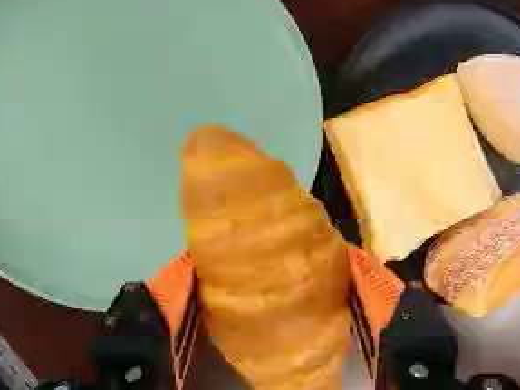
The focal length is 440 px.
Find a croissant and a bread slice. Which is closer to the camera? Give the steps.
Croissant: at (269, 260), depth ≈ 16.0 cm
Bread slice: at (410, 160), depth ≈ 32.1 cm
Comparison: 16.0 < 32.1
Answer: croissant
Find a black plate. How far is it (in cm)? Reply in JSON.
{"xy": [430, 35], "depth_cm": 35.7}
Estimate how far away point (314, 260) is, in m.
0.16
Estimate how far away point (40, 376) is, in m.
0.29
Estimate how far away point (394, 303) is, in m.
0.15
